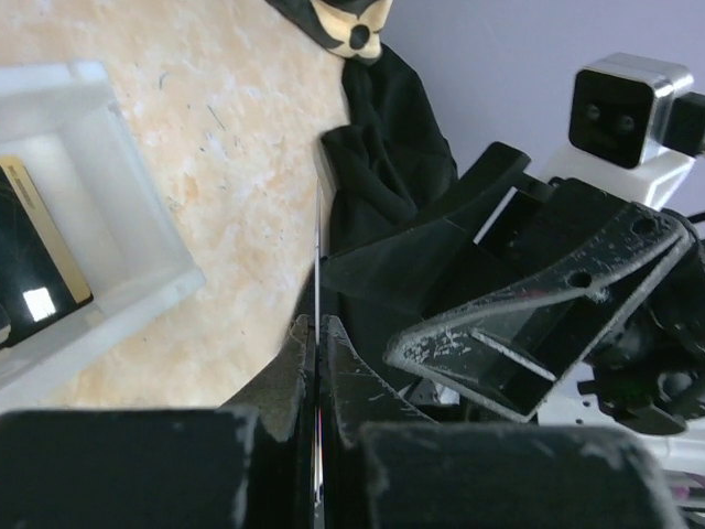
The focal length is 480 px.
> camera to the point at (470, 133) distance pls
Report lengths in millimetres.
732
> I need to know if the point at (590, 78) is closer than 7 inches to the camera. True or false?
False
